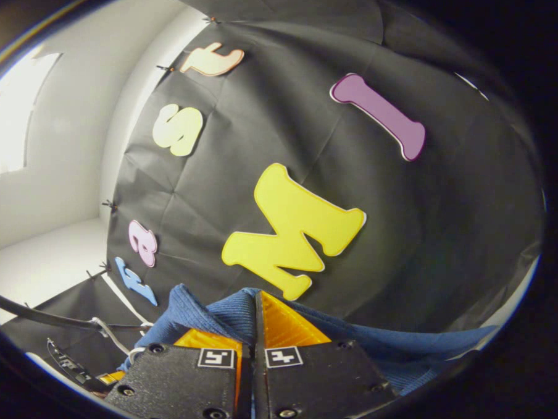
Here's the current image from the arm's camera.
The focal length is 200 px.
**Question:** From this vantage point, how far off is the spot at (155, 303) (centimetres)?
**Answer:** ~67.1 cm

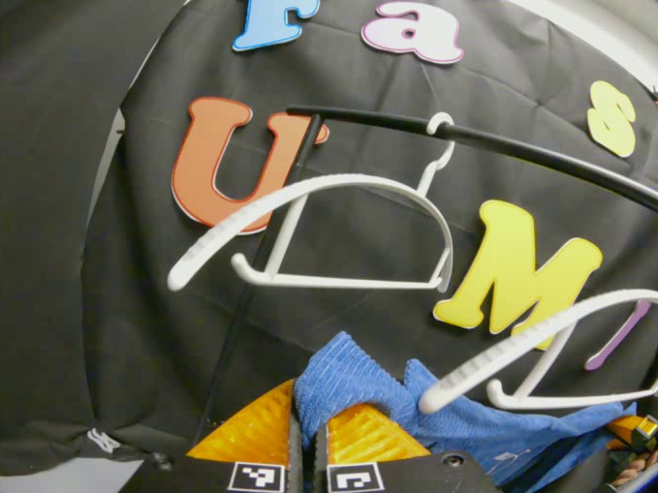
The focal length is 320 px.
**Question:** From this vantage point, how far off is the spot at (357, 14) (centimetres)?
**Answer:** ~51.2 cm

